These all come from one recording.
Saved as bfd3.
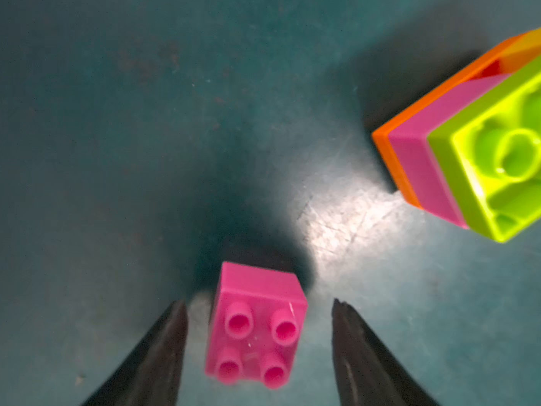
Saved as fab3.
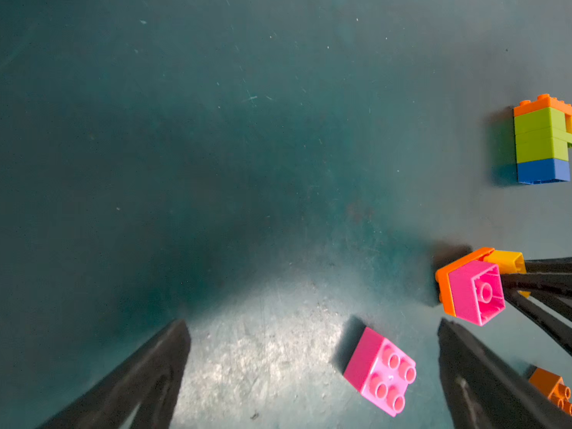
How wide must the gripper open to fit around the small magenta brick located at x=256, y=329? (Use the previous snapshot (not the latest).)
3.0 centimetres
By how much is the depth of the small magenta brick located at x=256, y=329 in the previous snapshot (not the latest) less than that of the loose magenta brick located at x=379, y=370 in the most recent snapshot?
6.1 centimetres
